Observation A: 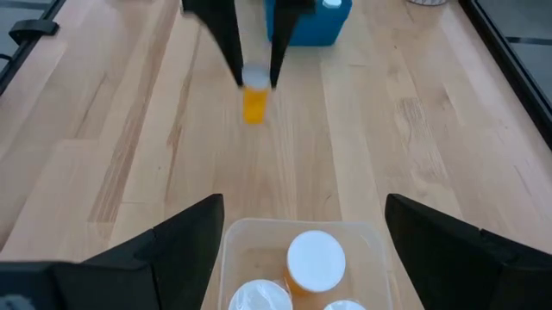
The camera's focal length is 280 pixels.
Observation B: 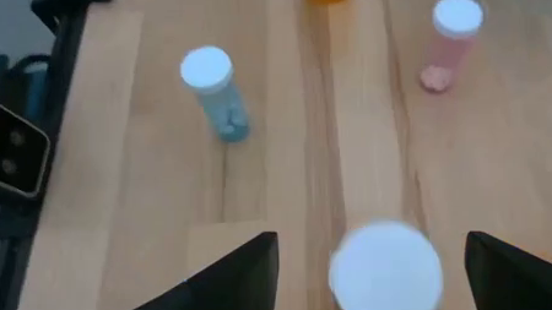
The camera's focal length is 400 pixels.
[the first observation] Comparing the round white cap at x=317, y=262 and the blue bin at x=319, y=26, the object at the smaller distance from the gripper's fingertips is the round white cap.
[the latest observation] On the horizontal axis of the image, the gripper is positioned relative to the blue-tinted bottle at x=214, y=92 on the right.
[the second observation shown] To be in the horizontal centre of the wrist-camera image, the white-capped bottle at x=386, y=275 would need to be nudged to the left.
